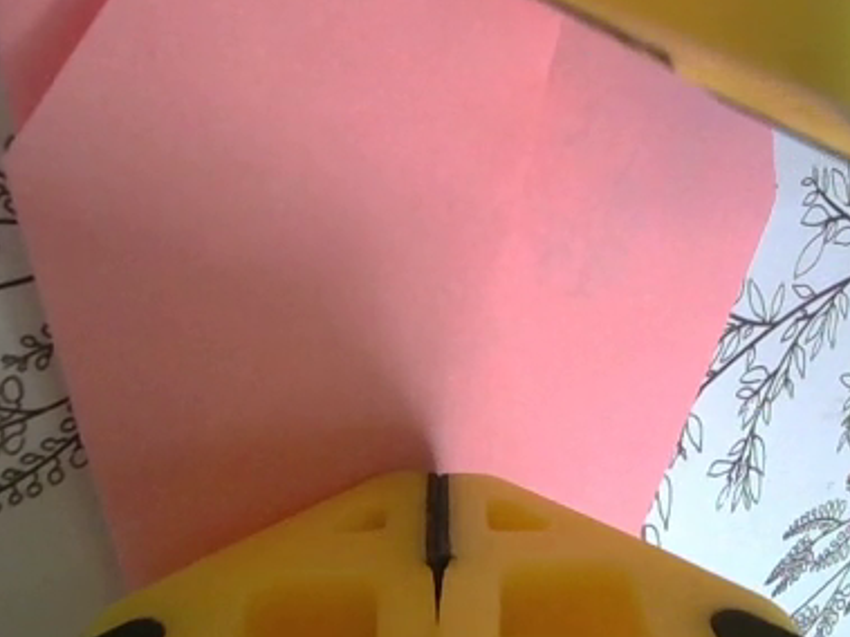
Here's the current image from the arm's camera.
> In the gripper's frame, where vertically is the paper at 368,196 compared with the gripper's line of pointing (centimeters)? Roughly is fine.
4 cm up
